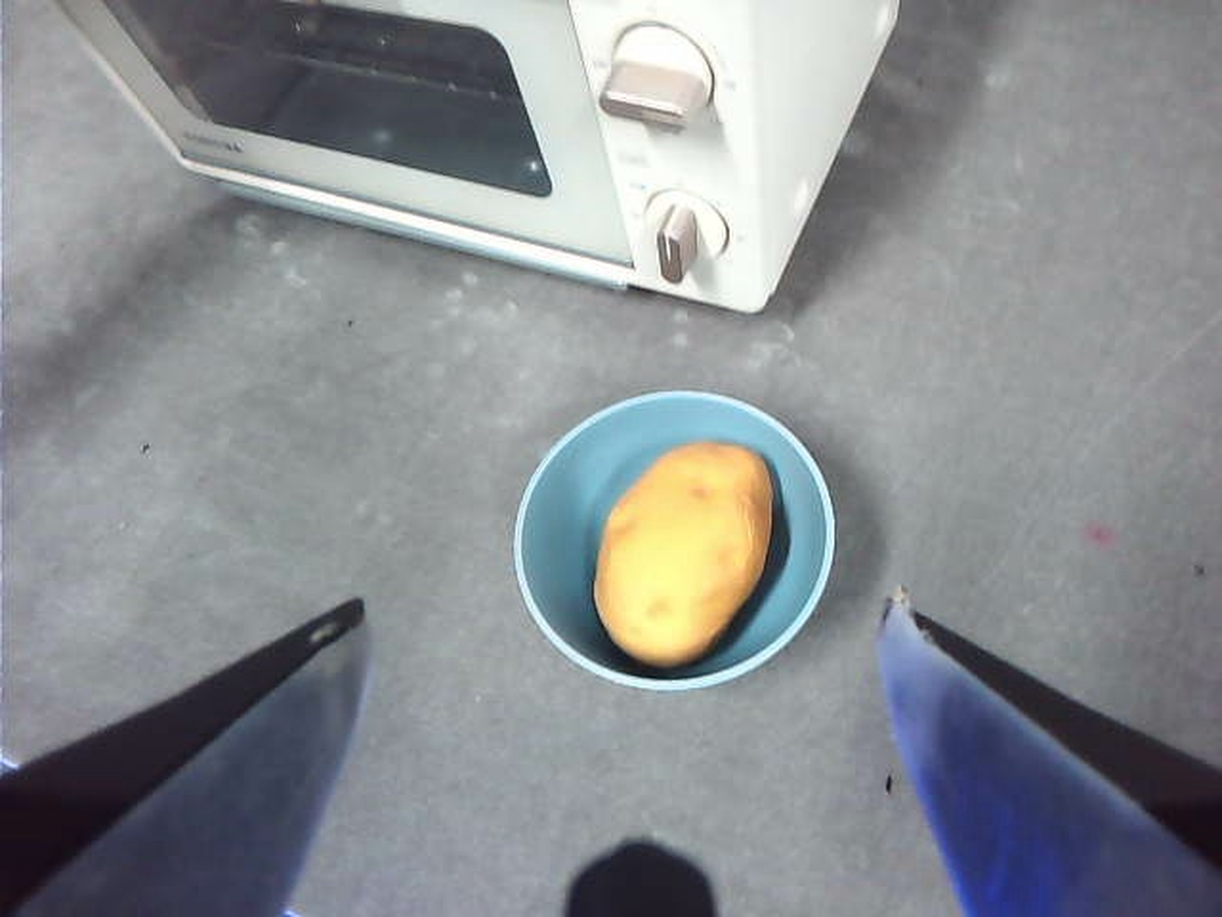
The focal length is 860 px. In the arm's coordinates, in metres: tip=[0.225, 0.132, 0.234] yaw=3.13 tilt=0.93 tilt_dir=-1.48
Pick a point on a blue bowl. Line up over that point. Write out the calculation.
Blue bowl: at (596, 463)
Spot straight below the gripper: (698, 837)
Error right in the picture ≈ -0.037 m
Error up in the picture ≈ 0.140 m
Picture right, in the arm's axes = (cos(yaw), sin(yaw)) = (cos(3.13), sin(3.13)) = (-1.000, 0.012)
Picture up, in the arm's axes = (-sin(yaw), cos(yaw)) = (-0.012, -1.000)
Move = error right × picture right + error up × picture up = -0.037 × (-1.000, 0.012) + 0.140 × (-0.012, -1.000) = (0.035, -0.140) m
New position = tip + move = (0.225, 0.132) + (0.035, -0.140) = (0.260, -0.008) m
Distance to move = √(0.035² + (-0.140)²) = 0.144 m
Already lined up (within 0.02 m)? 0.144 ≥ 0.02, so no
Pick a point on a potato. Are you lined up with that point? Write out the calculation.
Potato: at (690, 530)
Spot straight below the gripper: (698, 837)
Error right in the picture ≈ 0.003 m
Error up in the picture ≈ 0.096 m
Picture right, in the arm's axes = (cos(yaw), sin(yaw)) = (cos(3.13), sin(3.13)) = (-1.000, 0.012)
Picture up, in the arm's axes = (-sin(yaw), cos(yaw)) = (-0.012, -1.000)
Move = error right × picture right + error up × picture up = 0.003 × (-1.000, 0.012) + 0.096 × (-0.012, -1.000) = (-0.004, -0.096) m
New position = tip + move = (0.225, 0.132) + (-0.004, -0.096) = (0.221, 0.036) m
Distance to move = √((-0.004)² + (-0.096)²) = 0.096 m
Lined up (within 0.02 m)? 0.096 ≥ 0.02, so no
